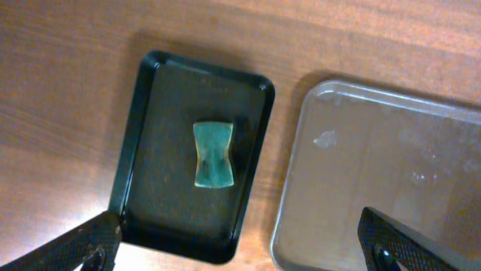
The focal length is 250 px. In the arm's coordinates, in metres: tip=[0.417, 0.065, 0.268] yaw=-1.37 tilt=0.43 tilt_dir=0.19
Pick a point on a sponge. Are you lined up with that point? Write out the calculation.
Sponge: at (213, 153)
Spot straight below the gripper: (240, 153)
Offset right in the picture ~ -0.038 m
Offset up in the picture ~ 0.002 m
Picture right, in the arm's axes = (cos(yaw), sin(yaw)) = (cos(-1.37), sin(-1.37)) = (0.199, -0.980)
Picture up, in the arm's axes = (-sin(yaw), cos(yaw)) = (0.980, 0.199)
Move = offset right * picture right + offset up * picture up = -0.038 * (0.199, -0.980) + 0.002 * (0.980, 0.199) = (-0.006, 0.038) m
Target = tip + move = (0.417, 0.065) + (-0.006, 0.038) = (0.411, 0.103) m
Distance to move = sqrt((-0.006)**2 + 0.038**2) = 0.038 m
Lined up (within 0.02 m)? 0.038 >= 0.02, so no
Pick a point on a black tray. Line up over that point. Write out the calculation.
Black tray: at (150, 187)
Spot straight below the gripper: (240, 153)
Offset right in the picture ~ -0.136 m
Offset up in the picture ~ -0.054 m
Picture right, in the arm's axes = (cos(yaw), sin(yaw)) = (cos(-1.37), sin(-1.37)) = (0.199, -0.980)
Picture up, in the arm's axes = (-sin(yaw), cos(yaw)) = (0.980, 0.199)
Move = offset right * picture right + offset up * picture up = -0.136 * (0.199, -0.980) + (-0.054) * (0.980, 0.199) = (-0.080, 0.123) m
Target = tip + move = (0.417, 0.065) + (-0.080, 0.123) = (0.337, 0.188) m
Distance to move = sqrt((-0.080)**2 + 0.123**2) = 0.147 m
Lined up before moving (within 0.02 m)? 0.147 >= 0.02, so no
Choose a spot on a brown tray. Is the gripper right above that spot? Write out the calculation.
Brown tray: at (376, 181)
Spot straight below the gripper: (240, 153)
Offset right in the picture ~ 0.211 m
Offset up in the picture ~ -0.042 m
Picture right, in the arm's axes = (cos(yaw), sin(yaw)) = (cos(-1.37), sin(-1.37)) = (0.199, -0.980)
Picture up, in the arm's axes = (-sin(yaw), cos(yaw)) = (0.980, 0.199)
Move = offset right * picture right + offset up * picture up = 0.211 * (0.199, -0.980) + (-0.042) * (0.980, 0.199) = (0.001, -0.215) m
Target = tip + move = (0.417, 0.065) + (0.001, -0.215) = (0.418, -0.150) m
Distance to move = sqrt(0.001**2 + (-0.215)**2) = 0.215 m
Lined up (within 0.02 m)? 0.215 >= 0.02, so no
